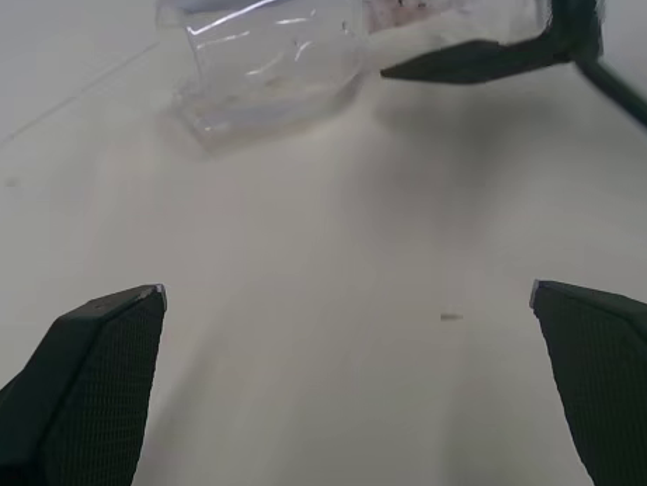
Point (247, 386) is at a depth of 15 cm.
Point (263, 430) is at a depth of 14 cm.
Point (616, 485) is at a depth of 8 cm.
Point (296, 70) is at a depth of 27 cm.
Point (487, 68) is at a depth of 23 cm.
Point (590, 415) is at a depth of 8 cm.
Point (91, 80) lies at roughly 30 cm from the camera.
